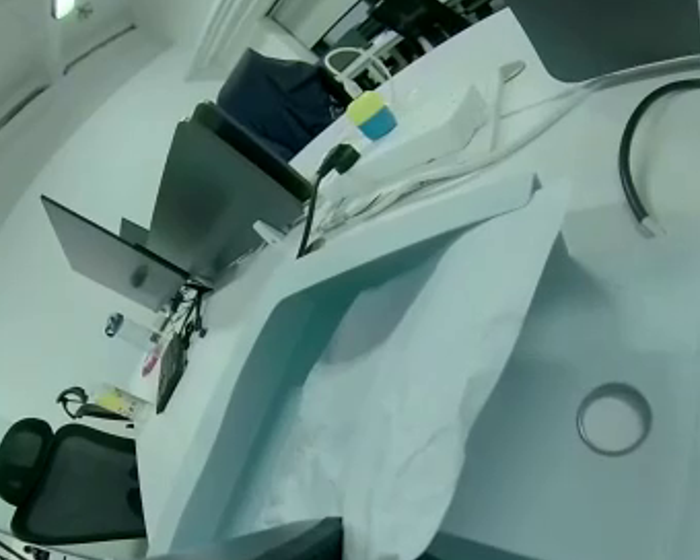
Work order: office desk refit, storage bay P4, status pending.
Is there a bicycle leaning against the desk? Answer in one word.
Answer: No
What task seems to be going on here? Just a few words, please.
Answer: Handling an open white box
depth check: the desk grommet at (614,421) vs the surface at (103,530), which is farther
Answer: the surface at (103,530)
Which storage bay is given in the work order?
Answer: The work order gives storage bay P4.
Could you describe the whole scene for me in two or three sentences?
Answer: This is a tilted view of a white office desk with an open pale box in the foreground and a round ring set in the desktop beside it. Further back are monitors, loose cables and a small yellow and blue object. A black mesh chair sits at the lower left, and dark fabric hangs over something behind the desk.
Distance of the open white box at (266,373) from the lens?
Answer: about 23.6 centimetres
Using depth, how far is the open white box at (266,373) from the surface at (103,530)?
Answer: about 75.6 centimetres
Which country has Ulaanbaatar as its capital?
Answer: Ulaanbaatar is the capital of Mongolia.
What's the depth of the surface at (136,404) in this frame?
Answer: about 72.0 centimetres
